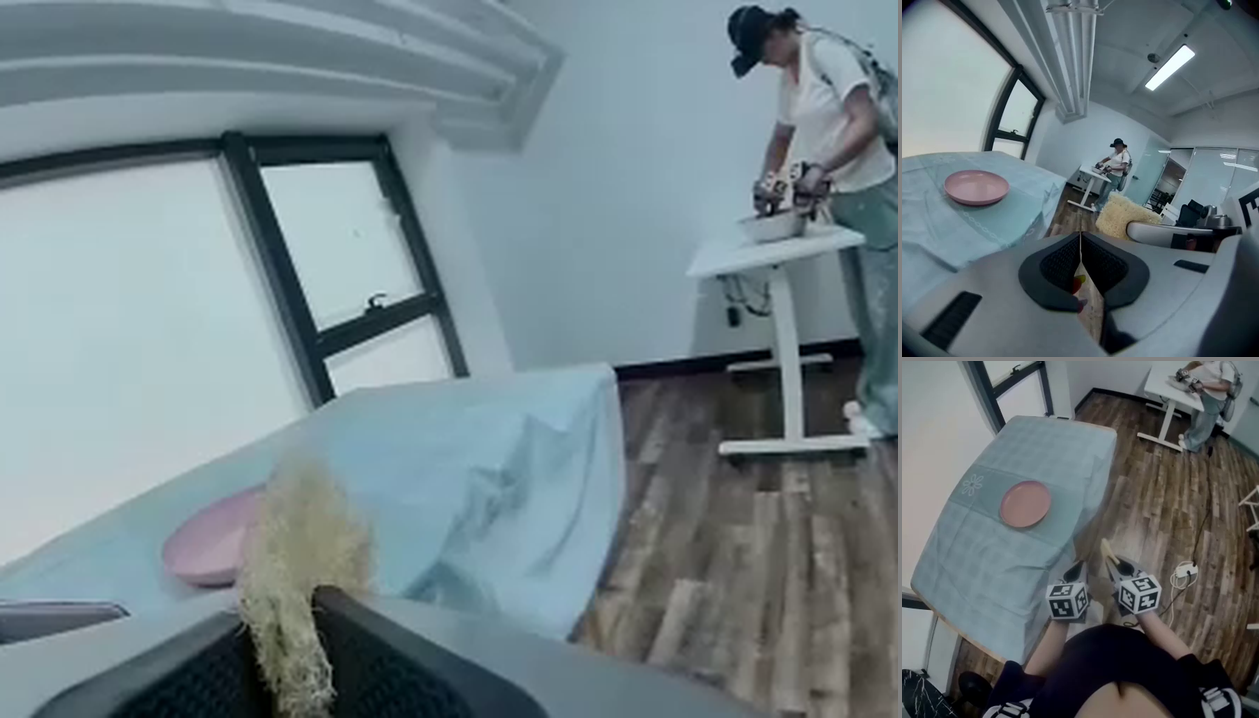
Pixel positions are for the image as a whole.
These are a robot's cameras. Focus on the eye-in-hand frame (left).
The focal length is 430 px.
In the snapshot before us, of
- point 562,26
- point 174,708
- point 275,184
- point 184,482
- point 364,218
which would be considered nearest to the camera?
point 174,708

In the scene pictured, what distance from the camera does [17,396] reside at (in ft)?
2.515

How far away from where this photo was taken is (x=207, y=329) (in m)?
1.264

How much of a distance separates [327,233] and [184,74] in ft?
2.698

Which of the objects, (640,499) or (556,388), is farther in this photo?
(640,499)

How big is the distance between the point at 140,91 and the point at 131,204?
1.278 feet

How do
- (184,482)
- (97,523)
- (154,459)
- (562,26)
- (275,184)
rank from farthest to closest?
(562,26)
(275,184)
(154,459)
(184,482)
(97,523)

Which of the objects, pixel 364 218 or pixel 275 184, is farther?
pixel 364 218

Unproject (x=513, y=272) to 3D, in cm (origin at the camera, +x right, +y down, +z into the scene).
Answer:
(33.7, -43.3, 224.7)

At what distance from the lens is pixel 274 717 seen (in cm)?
8.1

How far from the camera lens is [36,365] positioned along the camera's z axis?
816 millimetres

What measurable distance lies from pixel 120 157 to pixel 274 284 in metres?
0.693

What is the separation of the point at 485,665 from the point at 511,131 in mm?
2894

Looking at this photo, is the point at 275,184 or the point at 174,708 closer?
the point at 174,708

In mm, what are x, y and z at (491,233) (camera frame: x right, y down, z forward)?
(222, -610, 2137)

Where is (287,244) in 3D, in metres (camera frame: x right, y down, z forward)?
(-0.593, -0.450, 1.528)

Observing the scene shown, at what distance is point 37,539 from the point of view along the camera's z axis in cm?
74.9

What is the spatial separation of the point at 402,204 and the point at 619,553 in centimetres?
169.5

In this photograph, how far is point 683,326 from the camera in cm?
247.9

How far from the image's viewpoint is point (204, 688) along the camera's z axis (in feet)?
0.189

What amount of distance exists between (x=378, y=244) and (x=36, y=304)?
1.410m

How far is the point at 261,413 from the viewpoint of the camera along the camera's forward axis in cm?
138.4

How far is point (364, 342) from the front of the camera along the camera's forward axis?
5.749ft
